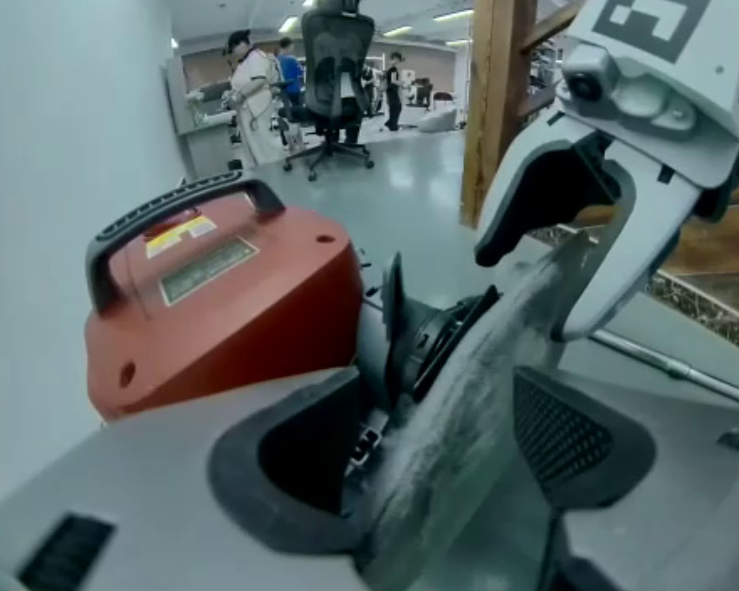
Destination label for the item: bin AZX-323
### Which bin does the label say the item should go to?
The item should go to bin AZX-323.

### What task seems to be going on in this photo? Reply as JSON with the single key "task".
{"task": "handling a translucent plastic bag-like item with robot grippers"}

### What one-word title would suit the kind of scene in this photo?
Robotics

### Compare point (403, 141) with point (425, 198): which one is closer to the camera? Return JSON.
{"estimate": "point (425, 198)"}

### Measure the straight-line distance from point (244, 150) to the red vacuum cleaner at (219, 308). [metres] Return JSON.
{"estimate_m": 2.623}

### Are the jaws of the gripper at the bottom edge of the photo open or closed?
Open, with a gap between them

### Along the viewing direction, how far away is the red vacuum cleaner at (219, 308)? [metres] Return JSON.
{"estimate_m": 0.119}

